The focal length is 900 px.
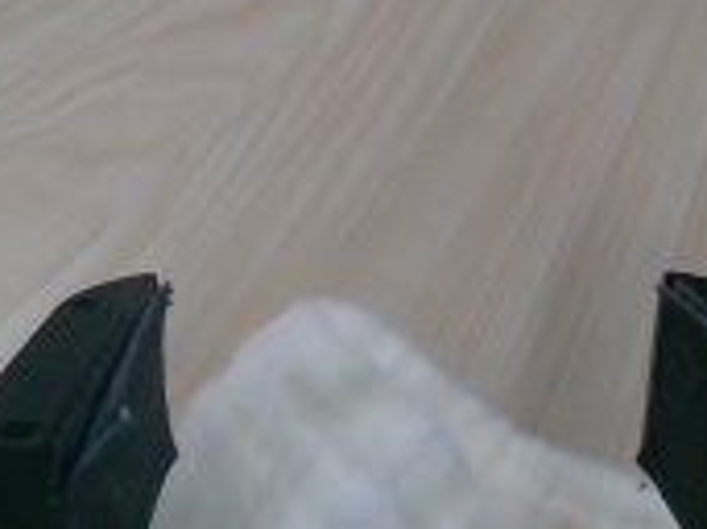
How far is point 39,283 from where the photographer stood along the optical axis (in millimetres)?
174

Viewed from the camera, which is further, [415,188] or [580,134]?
[580,134]

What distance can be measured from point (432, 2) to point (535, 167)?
71 mm

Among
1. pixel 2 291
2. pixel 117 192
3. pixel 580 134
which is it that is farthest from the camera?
pixel 580 134

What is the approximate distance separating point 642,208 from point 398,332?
0.349 feet

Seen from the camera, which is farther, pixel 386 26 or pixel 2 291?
pixel 386 26

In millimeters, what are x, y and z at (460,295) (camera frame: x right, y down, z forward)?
(26, 8, 217)

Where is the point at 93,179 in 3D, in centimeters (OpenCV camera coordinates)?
(-5.7, -1.9, 19.5)

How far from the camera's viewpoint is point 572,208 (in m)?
0.256

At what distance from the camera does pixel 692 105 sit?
1.052 ft

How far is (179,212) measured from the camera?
0.199 meters

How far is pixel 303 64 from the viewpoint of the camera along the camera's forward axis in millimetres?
248

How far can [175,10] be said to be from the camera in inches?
9.47

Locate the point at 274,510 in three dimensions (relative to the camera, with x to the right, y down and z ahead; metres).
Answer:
(-0.013, 0.042, 0.151)

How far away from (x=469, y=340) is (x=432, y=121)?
0.073 metres

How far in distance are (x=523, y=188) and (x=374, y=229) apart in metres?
0.055

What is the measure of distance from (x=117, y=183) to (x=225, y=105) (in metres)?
0.042

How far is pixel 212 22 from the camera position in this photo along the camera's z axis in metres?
0.244

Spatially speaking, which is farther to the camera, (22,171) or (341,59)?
(341,59)

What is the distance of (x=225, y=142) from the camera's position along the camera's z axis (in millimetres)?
218

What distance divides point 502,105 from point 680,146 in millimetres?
69

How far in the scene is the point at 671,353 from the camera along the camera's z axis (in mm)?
98

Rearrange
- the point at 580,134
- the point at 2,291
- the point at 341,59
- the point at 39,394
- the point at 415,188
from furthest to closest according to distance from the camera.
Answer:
the point at 580,134, the point at 341,59, the point at 415,188, the point at 2,291, the point at 39,394
